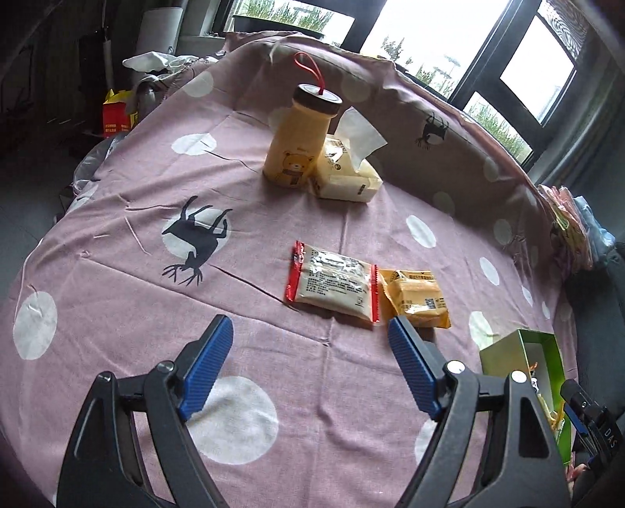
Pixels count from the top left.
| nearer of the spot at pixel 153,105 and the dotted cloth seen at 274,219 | The dotted cloth seen at 274,219 |
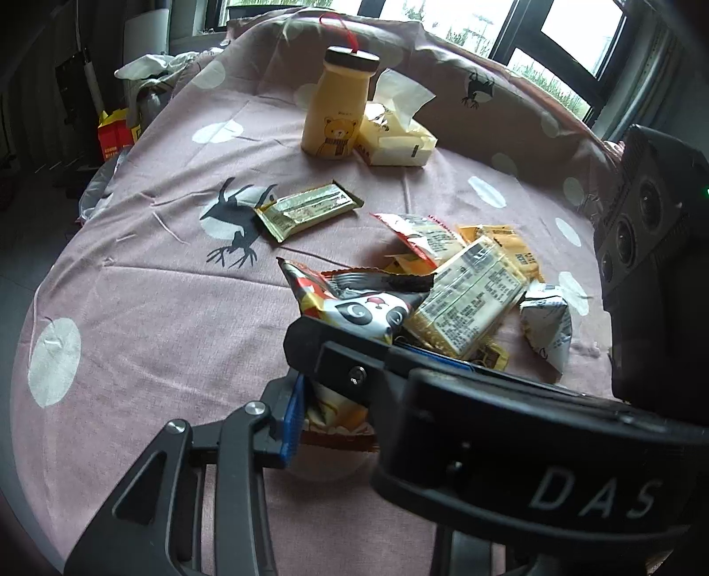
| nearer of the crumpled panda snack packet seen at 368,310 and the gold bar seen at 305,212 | The crumpled panda snack packet |
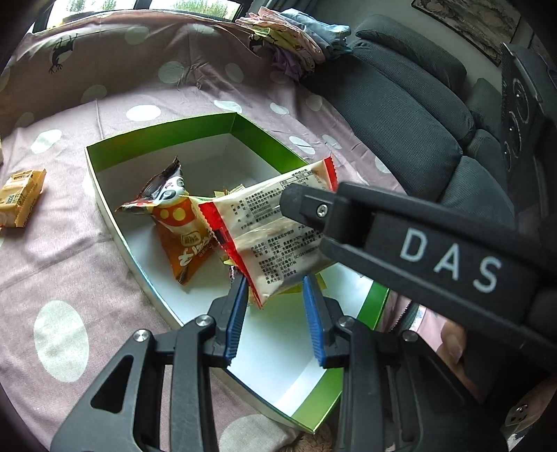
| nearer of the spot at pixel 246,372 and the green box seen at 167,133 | The spot at pixel 246,372 |
